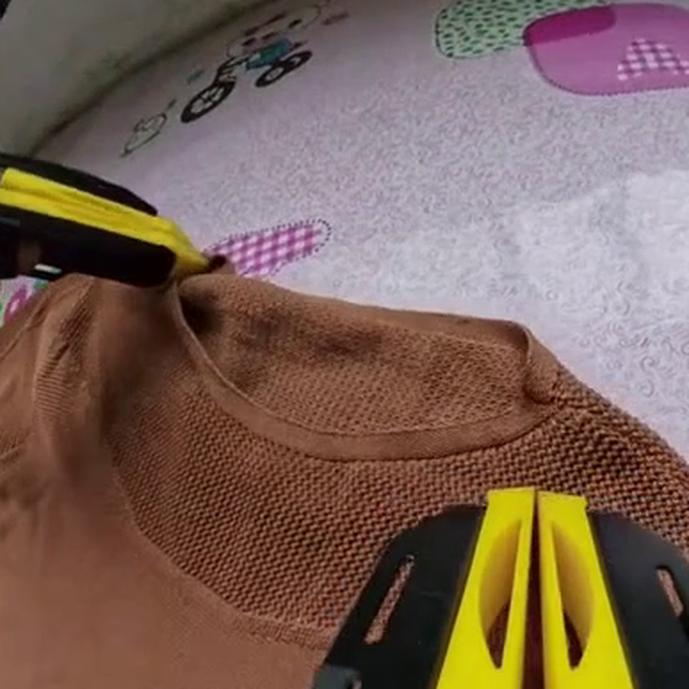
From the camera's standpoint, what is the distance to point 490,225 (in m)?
0.253

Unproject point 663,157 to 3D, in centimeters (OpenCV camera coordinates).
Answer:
(15.9, -11.3, 23.1)

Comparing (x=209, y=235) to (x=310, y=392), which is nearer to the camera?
(x=310, y=392)

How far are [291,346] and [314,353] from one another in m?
0.015

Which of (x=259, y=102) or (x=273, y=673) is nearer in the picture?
(x=273, y=673)

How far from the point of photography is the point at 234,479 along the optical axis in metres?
0.236

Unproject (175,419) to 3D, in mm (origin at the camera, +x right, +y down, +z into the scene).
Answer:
(-92, 35, 272)

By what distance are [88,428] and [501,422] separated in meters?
0.255

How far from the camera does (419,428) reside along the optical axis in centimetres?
20.5

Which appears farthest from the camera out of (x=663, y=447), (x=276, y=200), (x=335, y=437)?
(x=276, y=200)

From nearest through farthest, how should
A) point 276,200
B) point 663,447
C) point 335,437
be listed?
point 663,447
point 335,437
point 276,200

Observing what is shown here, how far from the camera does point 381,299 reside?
25.9 centimetres

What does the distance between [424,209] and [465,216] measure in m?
0.025

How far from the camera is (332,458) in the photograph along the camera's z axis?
217 mm

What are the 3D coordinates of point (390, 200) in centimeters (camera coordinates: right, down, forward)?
(2.3, -8.3, 29.3)

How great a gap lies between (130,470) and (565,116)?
1.043 feet

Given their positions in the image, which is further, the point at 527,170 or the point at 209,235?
the point at 209,235

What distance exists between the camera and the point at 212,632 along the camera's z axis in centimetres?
21.2

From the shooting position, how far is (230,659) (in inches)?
7.94

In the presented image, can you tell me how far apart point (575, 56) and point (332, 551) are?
0.341m

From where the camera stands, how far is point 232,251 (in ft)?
1.099

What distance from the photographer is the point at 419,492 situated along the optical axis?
192 mm
